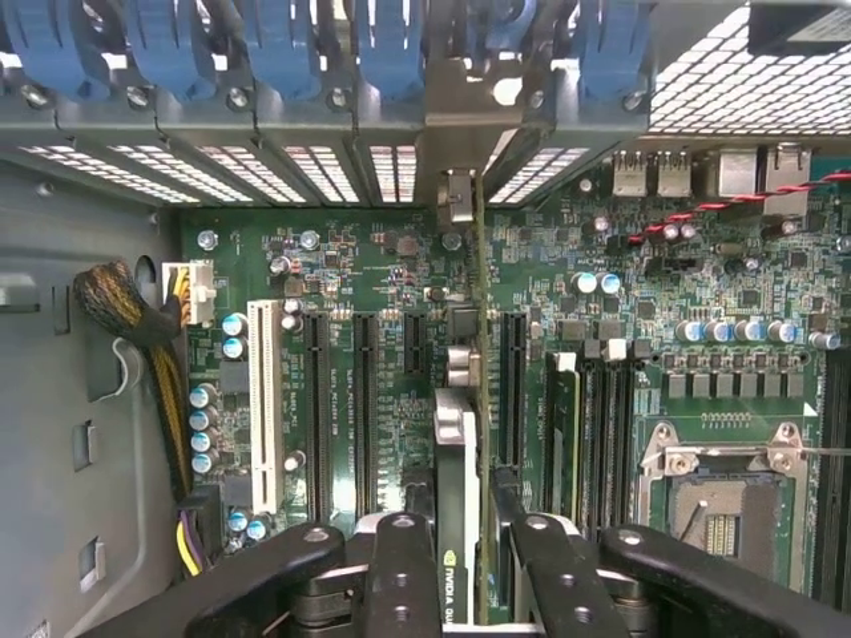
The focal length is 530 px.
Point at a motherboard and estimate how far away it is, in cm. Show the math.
Pixel: (652, 378)
Edges: (188, 351), (823, 391)
Span in pixels = √((823 - 188)² + (391 - 351)²) = 636 px
True span ≈ 27.5 cm
Depth = focal length · true span / span in pixels = 530 · 27.5 / 636 = 22.9 cm
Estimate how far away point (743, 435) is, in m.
0.228
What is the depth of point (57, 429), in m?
0.149
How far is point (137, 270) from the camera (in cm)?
19.5
